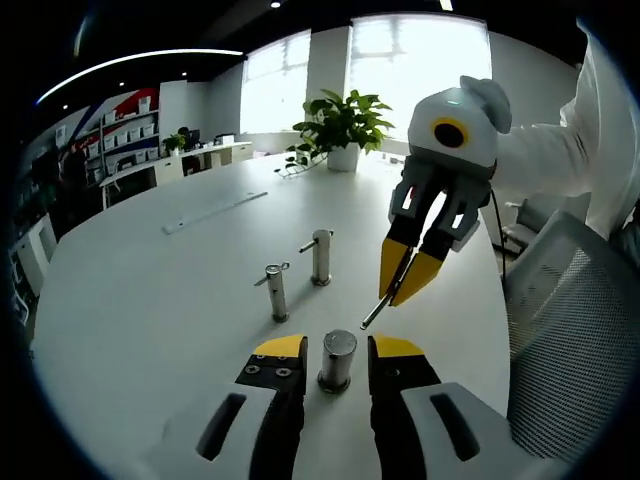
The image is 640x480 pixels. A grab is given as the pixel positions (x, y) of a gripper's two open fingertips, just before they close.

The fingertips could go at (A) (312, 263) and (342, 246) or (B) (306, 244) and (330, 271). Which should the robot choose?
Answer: B

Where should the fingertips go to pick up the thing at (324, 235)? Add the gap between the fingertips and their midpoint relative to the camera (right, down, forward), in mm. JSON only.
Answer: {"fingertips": [[298, 273], [331, 246]], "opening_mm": 63, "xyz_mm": [-18, 16, 236]}

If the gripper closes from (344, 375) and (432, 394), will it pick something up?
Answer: No

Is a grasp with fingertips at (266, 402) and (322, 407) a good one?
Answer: No

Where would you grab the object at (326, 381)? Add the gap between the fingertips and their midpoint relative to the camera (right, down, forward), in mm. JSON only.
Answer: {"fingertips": [[302, 374], [362, 345]], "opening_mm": 50, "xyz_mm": [1, 81, 133]}

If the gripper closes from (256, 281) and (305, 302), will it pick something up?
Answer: Yes

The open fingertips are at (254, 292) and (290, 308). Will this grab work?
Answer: Yes

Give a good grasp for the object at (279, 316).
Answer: [[258, 292], [289, 305]]

